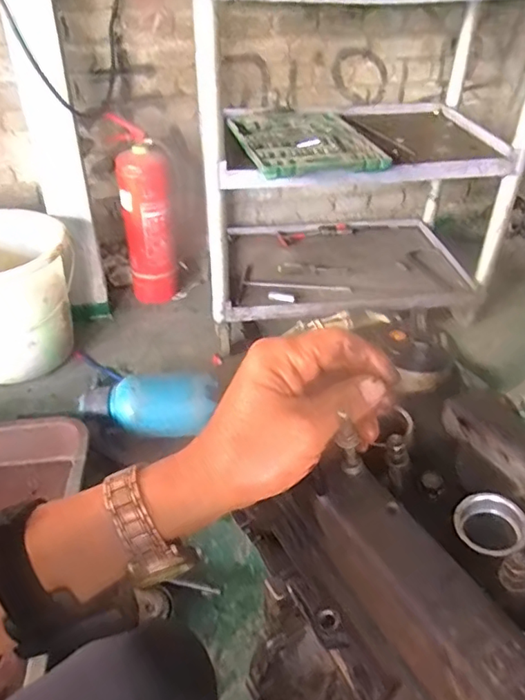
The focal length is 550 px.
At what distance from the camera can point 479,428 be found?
325 mm

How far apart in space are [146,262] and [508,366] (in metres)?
0.962

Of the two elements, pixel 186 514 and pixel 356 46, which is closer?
pixel 186 514

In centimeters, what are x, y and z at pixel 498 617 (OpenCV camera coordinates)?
(10.3, 11.7, 23.8)

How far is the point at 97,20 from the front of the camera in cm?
123.9

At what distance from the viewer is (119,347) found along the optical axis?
53.58 inches

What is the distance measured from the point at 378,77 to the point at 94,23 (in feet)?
2.491

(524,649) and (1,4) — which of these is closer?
(524,649)

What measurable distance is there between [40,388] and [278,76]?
99.9 cm

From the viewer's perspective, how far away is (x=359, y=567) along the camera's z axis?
0.291 metres

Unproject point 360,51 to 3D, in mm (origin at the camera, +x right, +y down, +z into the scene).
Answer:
(261, -798, 1461)

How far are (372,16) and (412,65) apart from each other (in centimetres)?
21.8

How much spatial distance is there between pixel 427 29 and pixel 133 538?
160.8cm

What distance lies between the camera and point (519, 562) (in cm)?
24.7

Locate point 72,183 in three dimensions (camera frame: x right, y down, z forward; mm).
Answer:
(-495, -433, 1424)

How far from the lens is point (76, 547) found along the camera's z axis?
29.1 cm

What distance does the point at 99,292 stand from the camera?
4.726 feet

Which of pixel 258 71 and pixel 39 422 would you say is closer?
pixel 39 422

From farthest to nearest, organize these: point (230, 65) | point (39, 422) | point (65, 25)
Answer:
point (230, 65)
point (65, 25)
point (39, 422)

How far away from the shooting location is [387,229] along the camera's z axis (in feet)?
5.141

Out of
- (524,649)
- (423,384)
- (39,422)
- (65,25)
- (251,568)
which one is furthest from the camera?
(65,25)

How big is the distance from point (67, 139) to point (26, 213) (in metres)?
0.223

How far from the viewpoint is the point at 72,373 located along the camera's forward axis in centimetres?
126.1
